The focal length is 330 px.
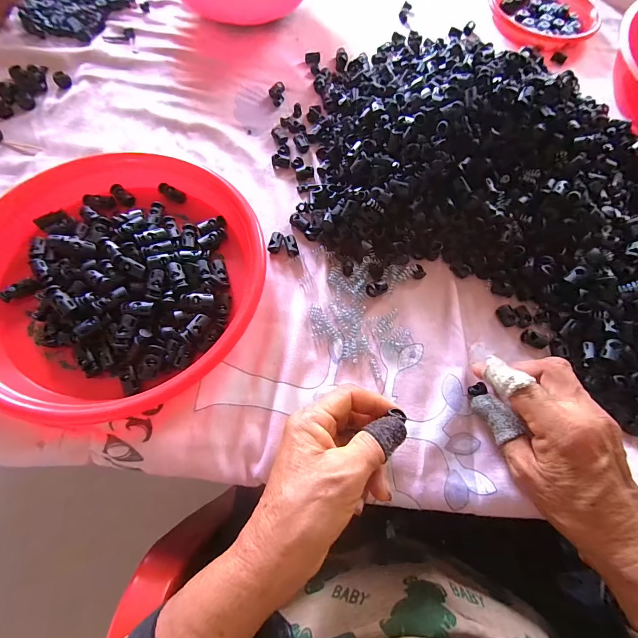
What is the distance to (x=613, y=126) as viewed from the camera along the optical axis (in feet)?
1.112

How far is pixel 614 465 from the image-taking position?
20.7 centimetres

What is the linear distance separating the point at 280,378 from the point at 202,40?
470mm

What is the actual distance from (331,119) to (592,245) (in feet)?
0.979

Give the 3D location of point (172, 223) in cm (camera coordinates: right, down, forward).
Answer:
(-14.2, -9.3, 31.8)

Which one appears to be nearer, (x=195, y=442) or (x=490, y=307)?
(x=195, y=442)

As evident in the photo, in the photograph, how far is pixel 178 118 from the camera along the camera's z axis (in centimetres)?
38.2

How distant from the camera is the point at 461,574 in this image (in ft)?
0.853

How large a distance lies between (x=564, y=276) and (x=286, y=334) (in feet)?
0.846

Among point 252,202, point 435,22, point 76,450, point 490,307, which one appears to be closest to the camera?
point 76,450

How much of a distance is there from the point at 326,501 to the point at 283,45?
1.792 ft

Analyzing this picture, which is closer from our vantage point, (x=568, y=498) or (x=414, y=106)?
(x=568, y=498)

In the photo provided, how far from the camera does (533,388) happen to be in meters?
0.227

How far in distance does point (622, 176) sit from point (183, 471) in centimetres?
48.5

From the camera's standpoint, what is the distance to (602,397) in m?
0.276

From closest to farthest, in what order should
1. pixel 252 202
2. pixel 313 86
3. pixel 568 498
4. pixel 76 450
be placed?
pixel 568 498, pixel 76 450, pixel 252 202, pixel 313 86

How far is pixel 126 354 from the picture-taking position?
26.2 centimetres

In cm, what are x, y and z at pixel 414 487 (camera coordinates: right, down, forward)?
(7.3, 13.0, 25.1)

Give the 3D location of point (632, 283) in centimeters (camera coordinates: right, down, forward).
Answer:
(27.8, -3.1, 29.0)

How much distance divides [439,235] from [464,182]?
52mm

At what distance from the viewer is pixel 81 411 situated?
24.9 centimetres

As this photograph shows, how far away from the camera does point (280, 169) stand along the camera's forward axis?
1.190ft
